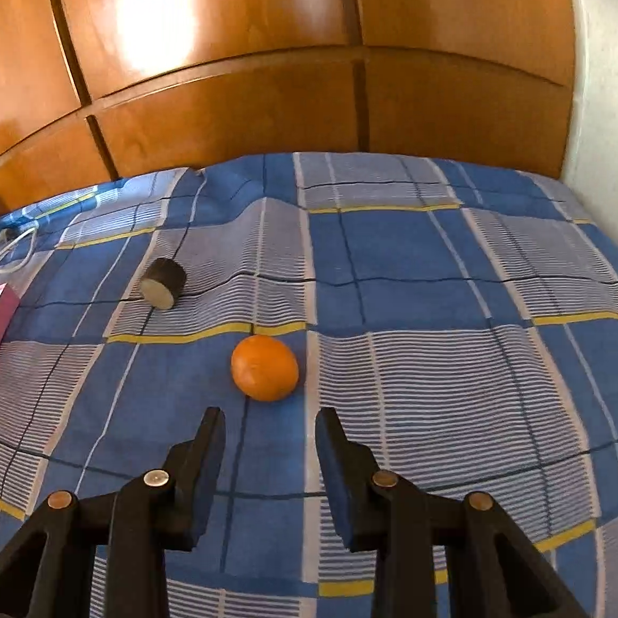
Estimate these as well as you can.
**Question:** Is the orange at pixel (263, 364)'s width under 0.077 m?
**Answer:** Yes.

